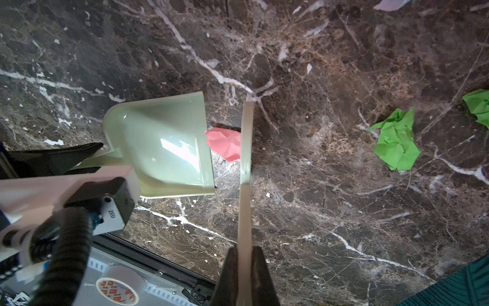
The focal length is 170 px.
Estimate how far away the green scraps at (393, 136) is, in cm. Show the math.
Physical size: about 6.6 cm
Endpoints: (390, 115), (399, 171)
Size in the image = sqrt((399 - 390)^2 + (171 - 115)^2) = 57 px
Depth = focal length * physical size / size in the image = 170 * 6.6 / 57 = 19.7 cm
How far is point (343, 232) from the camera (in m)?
0.261
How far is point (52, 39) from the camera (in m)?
0.198
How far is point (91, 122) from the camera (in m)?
0.235
